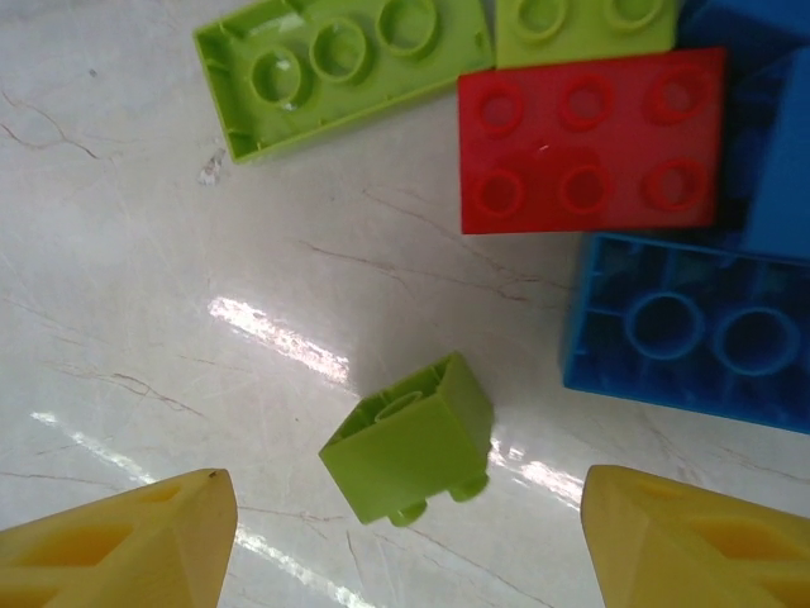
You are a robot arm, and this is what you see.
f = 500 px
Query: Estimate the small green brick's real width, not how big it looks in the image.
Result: About 4.1 cm, judging by the image.
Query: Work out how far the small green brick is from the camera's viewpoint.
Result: Its depth is about 10.2 cm.
